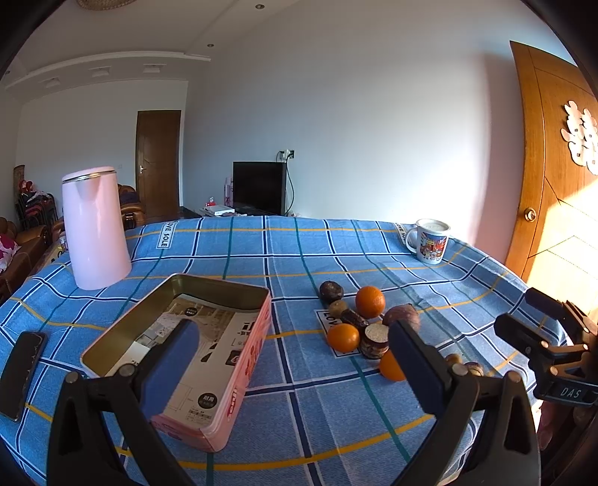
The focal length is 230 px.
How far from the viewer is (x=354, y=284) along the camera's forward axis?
403mm

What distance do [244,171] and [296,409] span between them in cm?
212.0

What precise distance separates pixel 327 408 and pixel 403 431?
0.255 ft

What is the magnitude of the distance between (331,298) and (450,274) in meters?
0.345

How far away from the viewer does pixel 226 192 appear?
247.5 cm

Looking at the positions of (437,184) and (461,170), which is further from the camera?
(437,184)

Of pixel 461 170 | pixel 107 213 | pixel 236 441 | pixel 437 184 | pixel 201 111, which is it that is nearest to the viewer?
pixel 236 441

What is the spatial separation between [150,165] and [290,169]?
323.5 cm

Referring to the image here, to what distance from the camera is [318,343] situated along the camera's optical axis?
0.851 feet

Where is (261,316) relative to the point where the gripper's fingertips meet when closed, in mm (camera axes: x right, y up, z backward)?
(-34, -31, -112)

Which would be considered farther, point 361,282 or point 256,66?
point 256,66

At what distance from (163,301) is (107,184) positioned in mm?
237

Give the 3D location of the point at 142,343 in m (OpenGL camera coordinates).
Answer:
(-0.180, -0.106, -0.217)

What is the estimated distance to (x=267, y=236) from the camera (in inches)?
20.46

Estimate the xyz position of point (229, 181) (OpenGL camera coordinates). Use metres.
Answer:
(-0.706, 0.836, -2.408)

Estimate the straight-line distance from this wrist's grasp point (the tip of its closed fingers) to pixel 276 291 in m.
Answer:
0.235

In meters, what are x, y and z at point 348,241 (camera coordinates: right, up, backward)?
(0.137, 0.036, -0.551)

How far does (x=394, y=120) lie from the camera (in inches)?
43.84

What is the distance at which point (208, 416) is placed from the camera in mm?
155

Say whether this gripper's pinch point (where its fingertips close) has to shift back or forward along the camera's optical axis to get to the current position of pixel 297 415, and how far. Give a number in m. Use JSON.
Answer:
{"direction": "forward", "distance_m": 0.037}

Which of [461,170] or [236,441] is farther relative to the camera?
[461,170]

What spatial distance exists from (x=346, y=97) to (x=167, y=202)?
3892mm

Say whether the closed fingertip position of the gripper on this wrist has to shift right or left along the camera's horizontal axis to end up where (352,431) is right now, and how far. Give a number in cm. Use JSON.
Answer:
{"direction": "right", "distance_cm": 5.2}

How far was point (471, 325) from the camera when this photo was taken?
0.279 metres

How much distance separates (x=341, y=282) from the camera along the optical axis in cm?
40.9

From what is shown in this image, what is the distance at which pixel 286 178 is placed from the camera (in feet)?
6.045

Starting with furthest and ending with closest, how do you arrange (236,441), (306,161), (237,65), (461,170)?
1. (237,65)
2. (306,161)
3. (461,170)
4. (236,441)
